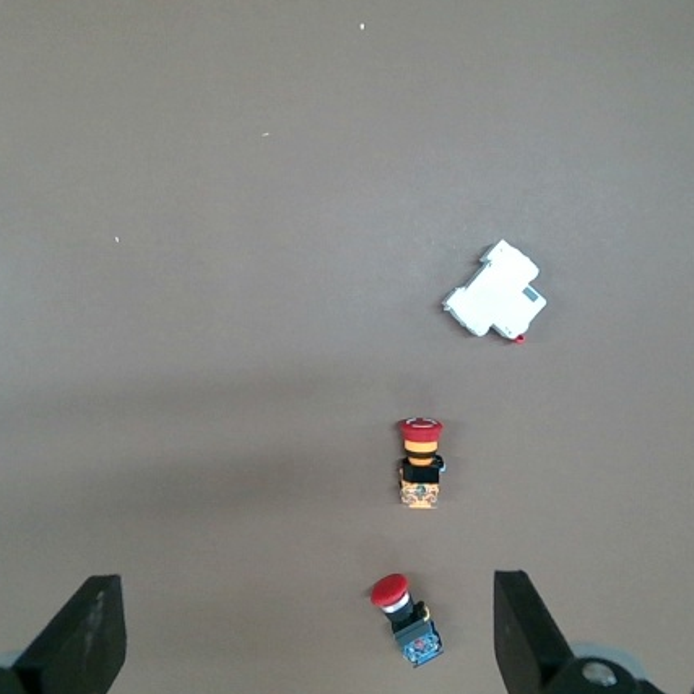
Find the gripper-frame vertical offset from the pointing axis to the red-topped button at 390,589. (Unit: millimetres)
204 down
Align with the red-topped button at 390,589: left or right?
right
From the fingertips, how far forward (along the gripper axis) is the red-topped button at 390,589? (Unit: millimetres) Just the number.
396
